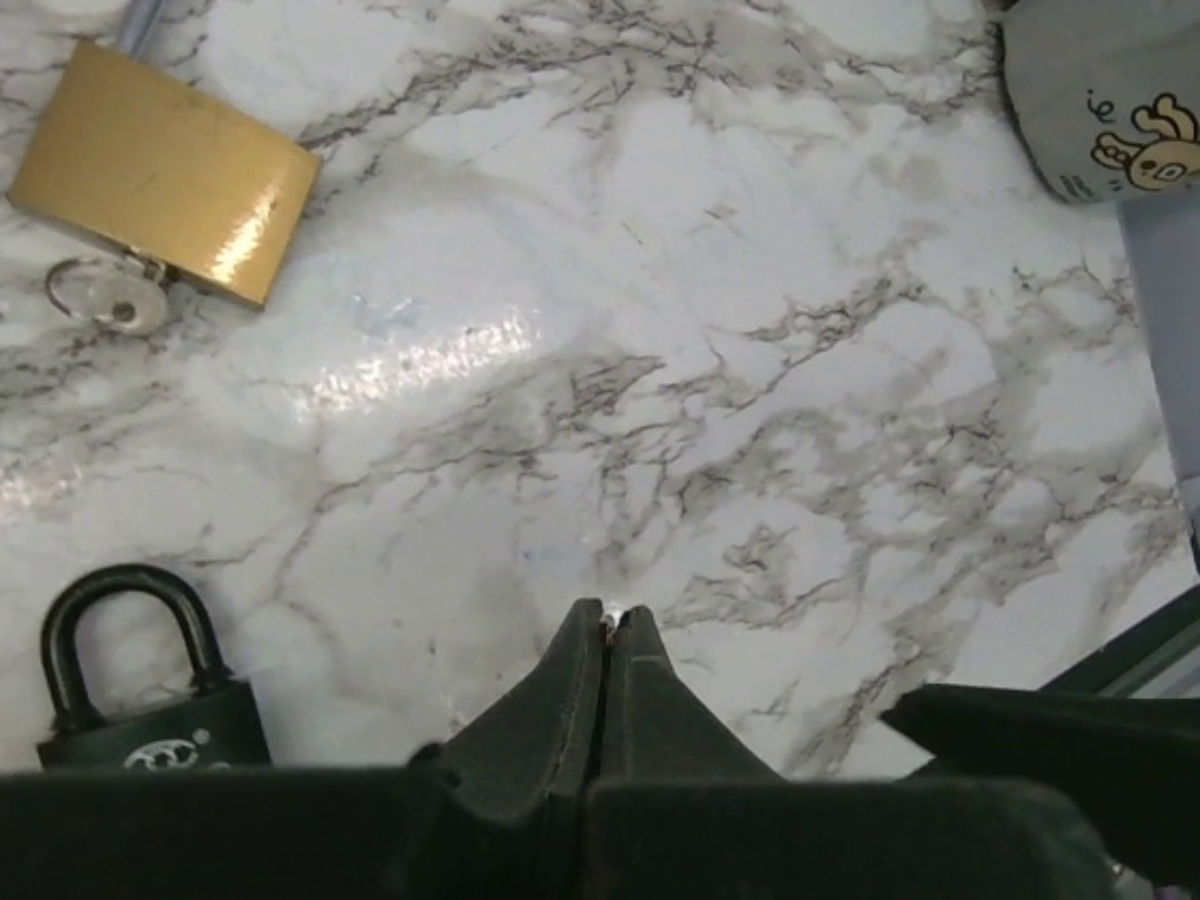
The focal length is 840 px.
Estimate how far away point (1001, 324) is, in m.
0.406
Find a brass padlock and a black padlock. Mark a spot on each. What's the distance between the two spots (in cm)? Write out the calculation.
Brass padlock: pixel (142, 161), depth ~ 23.1 cm
Black padlock: pixel (204, 729), depth ~ 23.0 cm
Offset in the image plane ~ 15.8 cm
Depth offset = 23.1 - 23.0 = 0.1 cm
Straight-line distance = sqrt(offset in the image plane**2 + depth offset**2) = sqrt(15.8**2 + 0.1**2) = 15.8 cm
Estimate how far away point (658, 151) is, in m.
0.322
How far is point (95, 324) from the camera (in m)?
0.239
